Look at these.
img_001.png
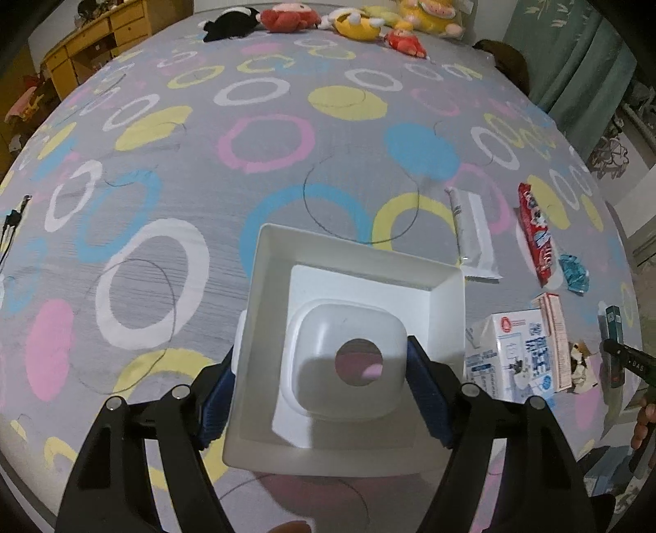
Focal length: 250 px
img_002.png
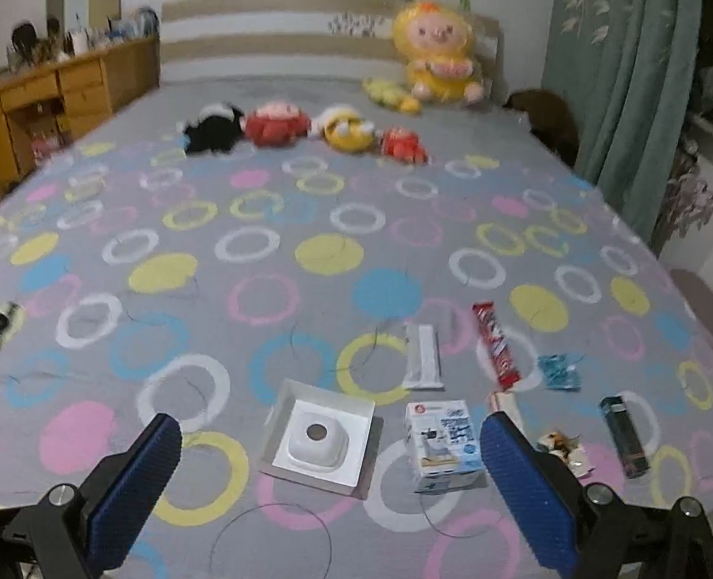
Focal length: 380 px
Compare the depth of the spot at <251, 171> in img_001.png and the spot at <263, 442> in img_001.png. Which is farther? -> spot at <251, 171> in img_001.png
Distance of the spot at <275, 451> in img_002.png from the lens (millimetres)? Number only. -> 344
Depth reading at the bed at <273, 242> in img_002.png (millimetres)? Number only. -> 614
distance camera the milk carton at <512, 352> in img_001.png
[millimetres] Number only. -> 127
